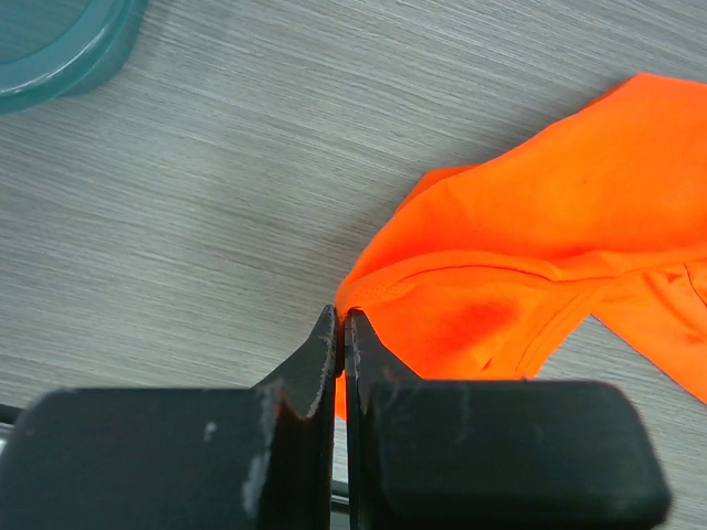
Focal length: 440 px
In the actual world, the spot at (191,169) is how far from the spot at (152,190)?
2.8 cm
How much is the distance from the spot at (672,334) to the spot at (621,310)?
4.7 cm
For the log: distance between the spot at (350,95) and the spot at (161,223)?
15.4 cm
Tell me the distance from the camera to the spot at (161,223).
28.4 cm
How far off is the spot at (350,95) from whoever took this picture?
29.8 cm
How much distance separates the camera from the spot at (672,334)?
32.2 cm
What depth does the camera see the spot at (152,190) at?
28.3 cm
